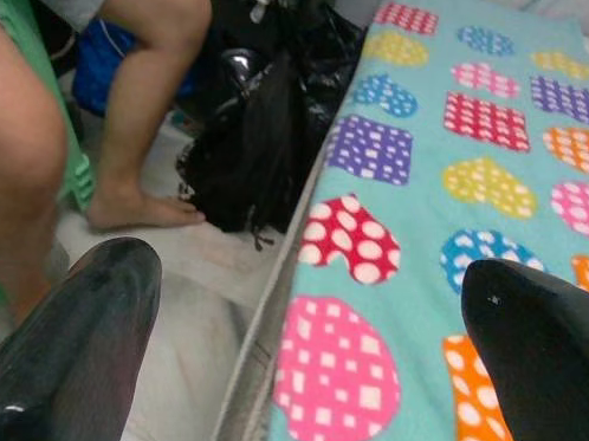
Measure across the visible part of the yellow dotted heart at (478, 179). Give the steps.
Actual size ≈ 12.1 cm
Edge pixels: (445, 170), (535, 197)
Size in the image = √((535 - 445)² + (197 - 170)²) = 94 px
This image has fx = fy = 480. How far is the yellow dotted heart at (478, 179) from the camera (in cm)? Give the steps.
Depth = focal length · actual size / size in the image = 480 · 12.1 / 94 = 61.8 cm
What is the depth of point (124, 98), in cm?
84.2
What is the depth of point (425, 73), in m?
0.84
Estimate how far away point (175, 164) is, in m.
1.21
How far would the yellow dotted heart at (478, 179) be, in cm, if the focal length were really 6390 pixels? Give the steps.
Depth = focal length · actual size / size in the image = 6390 · 12.1 / 94 = 822.5 cm
